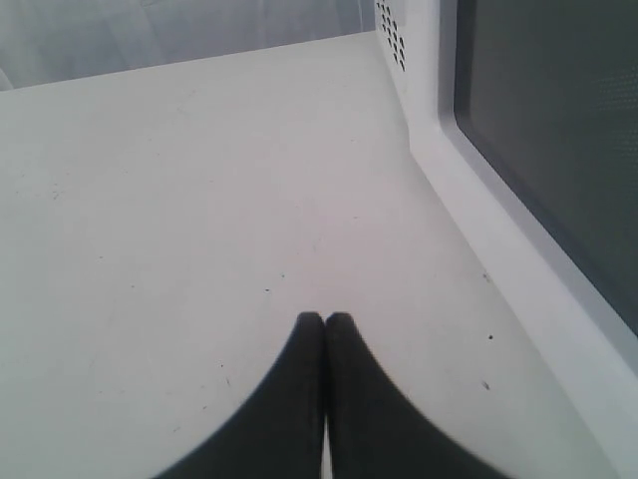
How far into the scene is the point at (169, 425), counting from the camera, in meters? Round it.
Roughly 0.26 meters from the viewpoint.
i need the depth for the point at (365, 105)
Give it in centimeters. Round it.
That's 53 centimeters.
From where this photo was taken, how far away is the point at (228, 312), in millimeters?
The point at (228, 312) sits about 326 millimeters away.
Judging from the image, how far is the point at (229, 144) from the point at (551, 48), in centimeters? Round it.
Looks like 34 centimeters.
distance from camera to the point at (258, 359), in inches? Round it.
About 12 inches from the camera.
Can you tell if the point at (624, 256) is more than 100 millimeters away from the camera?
yes
